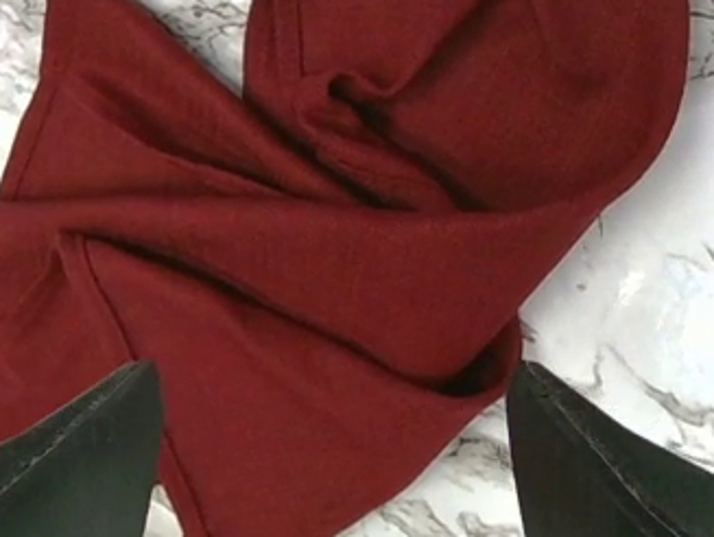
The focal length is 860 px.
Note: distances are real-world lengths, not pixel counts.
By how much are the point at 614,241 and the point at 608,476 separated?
0.632 ft

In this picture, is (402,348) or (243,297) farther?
(243,297)

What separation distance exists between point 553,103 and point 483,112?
0.022 metres

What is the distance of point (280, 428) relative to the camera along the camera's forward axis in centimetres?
32.2

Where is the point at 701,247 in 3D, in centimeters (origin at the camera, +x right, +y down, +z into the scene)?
(10.7, -0.6, 26.4)

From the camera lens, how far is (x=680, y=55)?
241mm

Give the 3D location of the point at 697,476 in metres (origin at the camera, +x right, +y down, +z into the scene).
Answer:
(0.037, 0.023, 0.092)

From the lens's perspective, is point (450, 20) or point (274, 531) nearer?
point (450, 20)

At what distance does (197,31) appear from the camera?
31.6cm

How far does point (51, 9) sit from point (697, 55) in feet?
0.765

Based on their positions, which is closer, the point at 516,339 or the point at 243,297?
the point at 516,339

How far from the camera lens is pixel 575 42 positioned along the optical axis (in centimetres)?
25.6

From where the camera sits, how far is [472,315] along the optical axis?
0.271 m

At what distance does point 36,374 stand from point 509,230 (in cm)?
25.0

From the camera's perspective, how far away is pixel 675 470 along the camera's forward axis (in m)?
0.094

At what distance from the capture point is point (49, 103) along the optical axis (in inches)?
13.75

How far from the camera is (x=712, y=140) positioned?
254 millimetres

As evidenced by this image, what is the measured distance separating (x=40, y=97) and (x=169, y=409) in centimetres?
13.8

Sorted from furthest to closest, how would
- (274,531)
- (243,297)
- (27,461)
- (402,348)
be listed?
(274,531), (243,297), (402,348), (27,461)

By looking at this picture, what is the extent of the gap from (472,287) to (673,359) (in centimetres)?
7.2

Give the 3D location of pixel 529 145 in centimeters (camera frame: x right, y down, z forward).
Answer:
(5.5, -3.9, 27.1)

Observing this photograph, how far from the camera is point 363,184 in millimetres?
282

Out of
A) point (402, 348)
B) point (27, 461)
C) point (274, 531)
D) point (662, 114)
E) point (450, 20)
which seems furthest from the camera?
point (274, 531)
